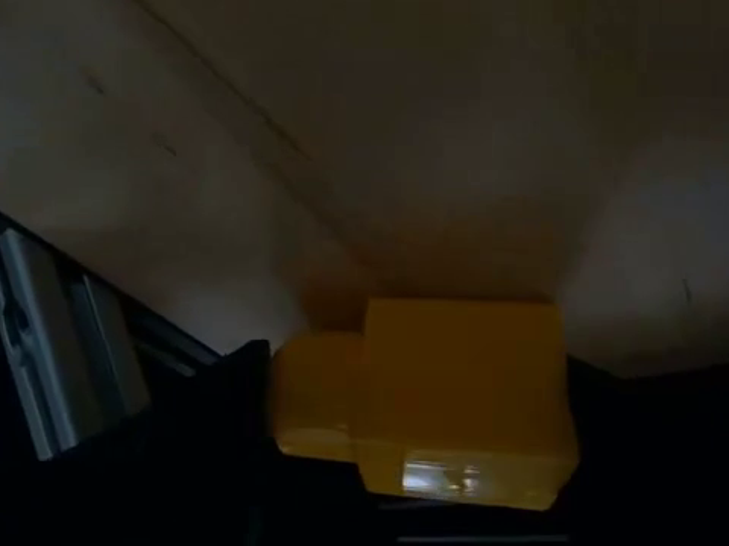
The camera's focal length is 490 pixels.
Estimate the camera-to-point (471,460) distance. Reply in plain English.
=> Relative to the camera, point (471,460) sits at a depth of 81 mm.
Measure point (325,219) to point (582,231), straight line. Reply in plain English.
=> Point (582,231) lies at a distance from point (325,219) of about 43 mm.
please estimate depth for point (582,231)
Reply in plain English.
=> Point (582,231) appears at a camera distance of 82 mm.
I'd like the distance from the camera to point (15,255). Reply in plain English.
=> The distance from the camera to point (15,255) is 101 mm.
